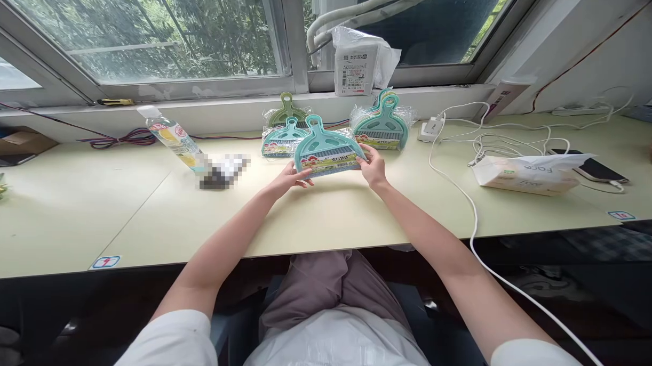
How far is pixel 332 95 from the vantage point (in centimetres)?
59.3

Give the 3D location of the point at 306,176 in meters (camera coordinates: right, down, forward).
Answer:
(-0.047, -0.021, 0.395)

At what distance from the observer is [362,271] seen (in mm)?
461

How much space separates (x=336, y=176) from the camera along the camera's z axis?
1.473ft

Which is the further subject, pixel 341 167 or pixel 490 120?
pixel 490 120

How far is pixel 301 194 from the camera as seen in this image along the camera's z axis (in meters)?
0.404

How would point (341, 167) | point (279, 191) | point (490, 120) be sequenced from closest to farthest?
1. point (279, 191)
2. point (341, 167)
3. point (490, 120)

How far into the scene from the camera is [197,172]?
0.453 metres

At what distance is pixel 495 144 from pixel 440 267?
600 mm

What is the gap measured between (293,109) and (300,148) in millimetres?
282

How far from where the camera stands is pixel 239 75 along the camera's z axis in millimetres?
547

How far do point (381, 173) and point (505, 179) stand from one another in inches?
11.50

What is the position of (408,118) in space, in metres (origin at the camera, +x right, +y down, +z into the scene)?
(0.236, -0.243, 0.495)

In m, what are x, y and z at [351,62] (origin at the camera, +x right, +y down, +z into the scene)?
(0.073, -0.468, 0.494)

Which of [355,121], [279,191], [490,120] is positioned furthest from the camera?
[490,120]

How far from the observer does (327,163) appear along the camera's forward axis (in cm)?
40.5

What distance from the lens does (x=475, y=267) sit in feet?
0.851

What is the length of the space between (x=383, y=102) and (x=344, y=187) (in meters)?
0.309

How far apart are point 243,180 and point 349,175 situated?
0.983ft

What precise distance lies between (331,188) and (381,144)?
0.269 metres

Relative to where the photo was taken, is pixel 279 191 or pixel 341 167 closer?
pixel 279 191

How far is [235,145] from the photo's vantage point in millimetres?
573
